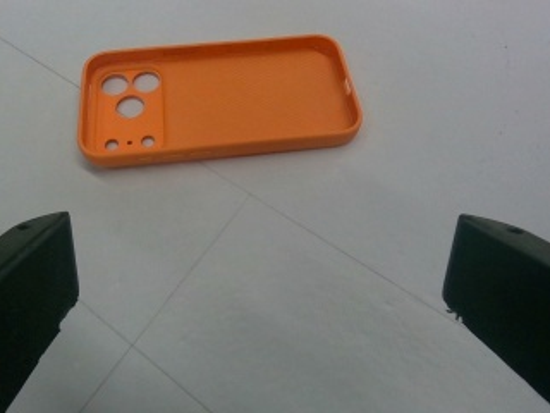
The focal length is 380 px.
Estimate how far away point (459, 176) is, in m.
0.196
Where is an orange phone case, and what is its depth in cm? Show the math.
Position in the image: (219, 98)
Edge pixels: (80, 112), (354, 87)
Span in the image = √((354 − 80)² + (112 − 87)²) = 275 px
Actual span ≈ 15.8 cm
Depth = focal length × actual span ÷ span in the image = 380 × 15.8 ÷ 275 = 21.8 cm
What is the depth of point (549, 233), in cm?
18.3
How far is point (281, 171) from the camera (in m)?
0.202
